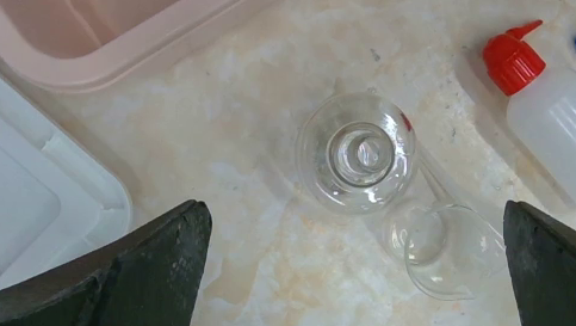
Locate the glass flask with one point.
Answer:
(359, 154)

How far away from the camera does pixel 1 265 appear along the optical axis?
0.358 m

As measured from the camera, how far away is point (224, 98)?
1.194 ft

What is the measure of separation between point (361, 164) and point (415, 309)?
14.2 centimetres

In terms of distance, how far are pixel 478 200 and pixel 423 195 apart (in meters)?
0.043

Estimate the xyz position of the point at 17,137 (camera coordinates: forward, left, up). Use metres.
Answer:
(0.353, 0.172, 0.016)

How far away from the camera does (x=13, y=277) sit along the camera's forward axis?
358 mm

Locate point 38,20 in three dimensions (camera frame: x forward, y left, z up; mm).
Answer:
(246, 112, 65)

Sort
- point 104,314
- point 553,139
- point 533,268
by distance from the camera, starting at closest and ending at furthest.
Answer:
point 104,314 < point 533,268 < point 553,139

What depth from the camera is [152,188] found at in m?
0.364

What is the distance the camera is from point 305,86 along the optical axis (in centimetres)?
36.6

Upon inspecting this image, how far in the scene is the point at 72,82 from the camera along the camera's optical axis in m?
0.217

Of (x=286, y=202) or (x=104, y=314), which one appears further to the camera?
(x=286, y=202)

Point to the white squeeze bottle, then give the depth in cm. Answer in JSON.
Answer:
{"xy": [568, 130], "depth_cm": 32.2}

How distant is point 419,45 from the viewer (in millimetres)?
367

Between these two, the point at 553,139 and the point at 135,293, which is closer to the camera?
the point at 135,293

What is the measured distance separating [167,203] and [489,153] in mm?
234

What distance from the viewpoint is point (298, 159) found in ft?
1.174

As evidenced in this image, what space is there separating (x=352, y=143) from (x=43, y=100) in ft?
0.690
